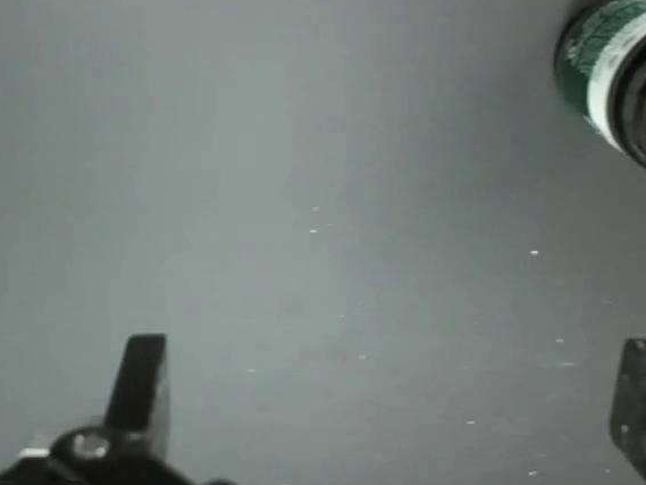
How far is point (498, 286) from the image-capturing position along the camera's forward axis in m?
0.487

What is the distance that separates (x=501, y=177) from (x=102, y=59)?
21.8 centimetres

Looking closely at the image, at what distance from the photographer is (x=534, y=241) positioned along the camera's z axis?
476 millimetres

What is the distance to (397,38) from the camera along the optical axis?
0.424 meters

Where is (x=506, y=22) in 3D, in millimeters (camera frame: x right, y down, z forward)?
(89, -108, 424)

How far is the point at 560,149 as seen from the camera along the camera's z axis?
454 mm

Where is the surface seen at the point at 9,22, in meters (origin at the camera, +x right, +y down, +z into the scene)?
(-0.157, -0.111, 0.408)

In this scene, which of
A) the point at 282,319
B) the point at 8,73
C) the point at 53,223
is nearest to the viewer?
the point at 8,73

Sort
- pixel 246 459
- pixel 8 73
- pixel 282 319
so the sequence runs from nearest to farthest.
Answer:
pixel 8 73 → pixel 282 319 → pixel 246 459

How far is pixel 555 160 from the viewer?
0.457m

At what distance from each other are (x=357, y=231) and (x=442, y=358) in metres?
0.099

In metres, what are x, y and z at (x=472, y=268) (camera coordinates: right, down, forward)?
(0.084, 0.015, 0.481)

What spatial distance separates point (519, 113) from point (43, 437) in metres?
0.345

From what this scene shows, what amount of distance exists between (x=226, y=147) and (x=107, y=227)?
0.082m

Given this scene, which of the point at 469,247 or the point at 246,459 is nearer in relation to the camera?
the point at 469,247

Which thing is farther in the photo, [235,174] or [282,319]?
[282,319]

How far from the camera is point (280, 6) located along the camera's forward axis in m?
0.414

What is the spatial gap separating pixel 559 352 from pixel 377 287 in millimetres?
118

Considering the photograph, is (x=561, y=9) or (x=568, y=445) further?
(x=568, y=445)

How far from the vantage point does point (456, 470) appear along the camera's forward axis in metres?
0.541

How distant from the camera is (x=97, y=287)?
472 millimetres

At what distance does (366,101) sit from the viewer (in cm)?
43.7

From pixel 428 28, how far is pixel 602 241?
0.156 metres
